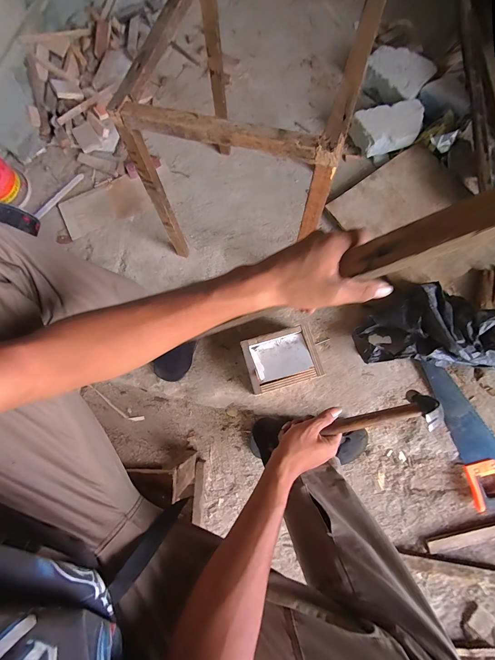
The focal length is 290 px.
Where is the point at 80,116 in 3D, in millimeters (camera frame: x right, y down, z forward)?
(-528, -672, 903)

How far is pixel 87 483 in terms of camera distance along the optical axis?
14.54 inches

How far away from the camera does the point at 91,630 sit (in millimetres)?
257

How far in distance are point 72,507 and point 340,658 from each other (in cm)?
34.9

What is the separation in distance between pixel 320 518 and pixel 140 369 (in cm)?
50.7

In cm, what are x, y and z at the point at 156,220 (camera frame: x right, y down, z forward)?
(-26.3, -31.6, 82.6)

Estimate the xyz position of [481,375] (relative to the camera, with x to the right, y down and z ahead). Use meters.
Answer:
(0.549, 0.106, 0.672)

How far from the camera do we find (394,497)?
26.45 inches

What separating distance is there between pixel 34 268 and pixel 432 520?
3.028 ft

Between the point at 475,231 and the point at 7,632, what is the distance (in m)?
0.42

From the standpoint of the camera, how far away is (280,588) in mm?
361

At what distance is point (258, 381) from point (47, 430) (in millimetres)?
375

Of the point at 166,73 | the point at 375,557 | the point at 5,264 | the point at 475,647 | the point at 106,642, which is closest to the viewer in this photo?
the point at 106,642

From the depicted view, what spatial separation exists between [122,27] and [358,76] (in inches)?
43.08

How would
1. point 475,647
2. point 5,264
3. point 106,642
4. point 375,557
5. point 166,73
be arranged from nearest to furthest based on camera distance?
point 106,642 < point 5,264 < point 375,557 < point 475,647 < point 166,73

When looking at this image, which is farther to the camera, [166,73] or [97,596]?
[166,73]

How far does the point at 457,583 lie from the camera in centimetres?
62.2

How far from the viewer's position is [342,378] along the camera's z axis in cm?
70.7

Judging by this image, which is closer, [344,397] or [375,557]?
[375,557]

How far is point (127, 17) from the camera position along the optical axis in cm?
99.8

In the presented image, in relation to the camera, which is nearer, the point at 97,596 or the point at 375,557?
the point at 97,596

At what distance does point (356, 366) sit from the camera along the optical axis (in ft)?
2.34

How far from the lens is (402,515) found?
66.4cm
